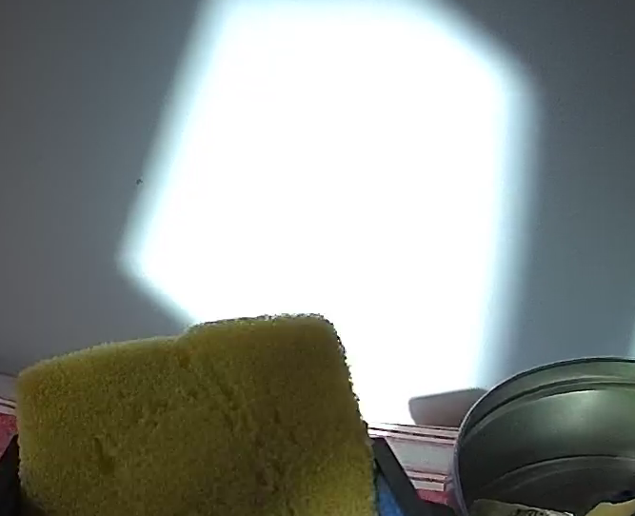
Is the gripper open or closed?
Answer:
The gripper is open, with its jaws apart around an object.
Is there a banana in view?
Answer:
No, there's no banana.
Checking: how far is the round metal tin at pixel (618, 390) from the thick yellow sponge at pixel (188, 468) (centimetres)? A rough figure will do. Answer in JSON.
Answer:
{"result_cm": 33}
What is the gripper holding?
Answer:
A yellow sponge.
